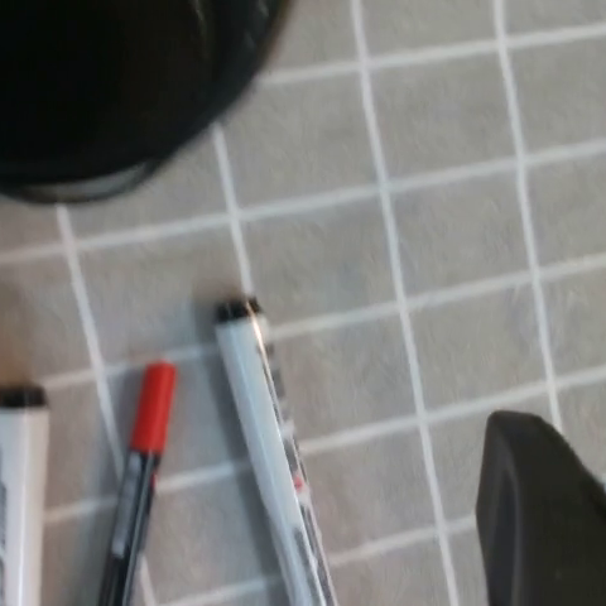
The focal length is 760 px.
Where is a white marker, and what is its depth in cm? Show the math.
Position in the image: (241, 328)
Edge pixels: (251, 461), (297, 449)
Span in the image = √((297 - 251)² + (461 - 449)²) = 48 px
Real span ≈ 1.4 cm
Distance = focal length × real span / span in the image = 760 × 1.4 / 48 = 22.2 cm
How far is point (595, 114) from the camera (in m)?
0.26
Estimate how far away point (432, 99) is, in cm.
24.1
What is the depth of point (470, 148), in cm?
24.5
